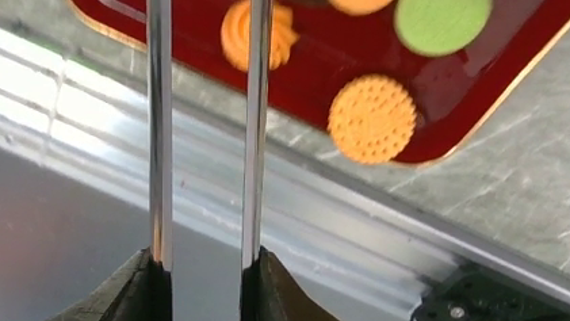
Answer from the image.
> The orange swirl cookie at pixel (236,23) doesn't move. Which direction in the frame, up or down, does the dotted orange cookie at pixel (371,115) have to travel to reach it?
up
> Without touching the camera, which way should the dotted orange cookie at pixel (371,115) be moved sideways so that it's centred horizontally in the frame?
left
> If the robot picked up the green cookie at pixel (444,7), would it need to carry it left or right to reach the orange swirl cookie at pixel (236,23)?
left
